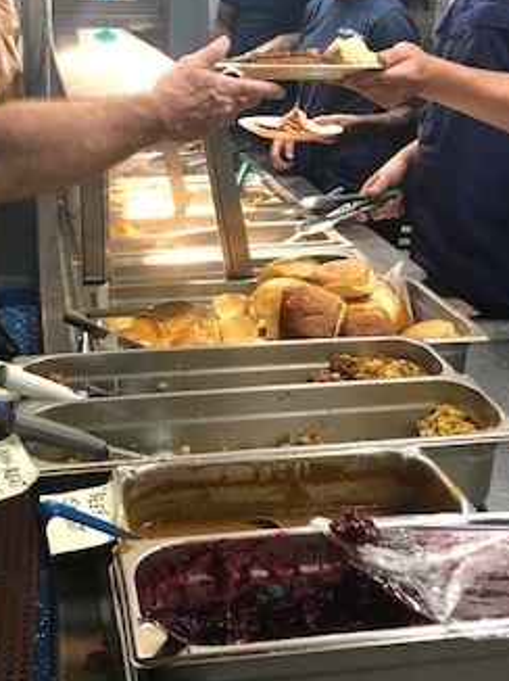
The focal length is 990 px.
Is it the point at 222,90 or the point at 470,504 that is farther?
the point at 222,90

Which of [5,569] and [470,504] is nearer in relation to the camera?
[470,504]

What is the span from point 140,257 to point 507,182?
888mm

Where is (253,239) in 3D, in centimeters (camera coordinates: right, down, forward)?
(0, -28, 269)

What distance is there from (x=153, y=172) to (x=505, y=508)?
1.78m

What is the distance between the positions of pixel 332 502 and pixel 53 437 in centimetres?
38

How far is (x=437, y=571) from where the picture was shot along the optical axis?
3.49 ft

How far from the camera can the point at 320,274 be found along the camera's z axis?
2007 mm

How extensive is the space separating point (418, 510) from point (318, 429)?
247mm

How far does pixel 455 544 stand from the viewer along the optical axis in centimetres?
111

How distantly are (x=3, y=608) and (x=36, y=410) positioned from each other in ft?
5.82

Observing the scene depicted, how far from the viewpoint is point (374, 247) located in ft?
8.90

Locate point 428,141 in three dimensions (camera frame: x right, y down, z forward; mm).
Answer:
(453, -518, 2547)

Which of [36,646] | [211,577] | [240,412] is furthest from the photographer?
[36,646]

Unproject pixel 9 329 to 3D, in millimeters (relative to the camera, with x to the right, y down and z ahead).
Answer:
(-1272, -60, 5093)

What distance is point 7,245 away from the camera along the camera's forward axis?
5.62 meters

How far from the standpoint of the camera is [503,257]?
2355mm

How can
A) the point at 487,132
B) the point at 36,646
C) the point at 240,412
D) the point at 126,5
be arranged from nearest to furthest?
1. the point at 240,412
2. the point at 487,132
3. the point at 36,646
4. the point at 126,5

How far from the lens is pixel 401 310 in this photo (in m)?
1.95

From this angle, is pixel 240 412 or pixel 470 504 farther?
pixel 240 412

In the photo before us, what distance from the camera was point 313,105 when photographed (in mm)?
3964

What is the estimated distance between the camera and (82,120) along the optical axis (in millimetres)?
1425

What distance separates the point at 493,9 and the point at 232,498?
1.55m
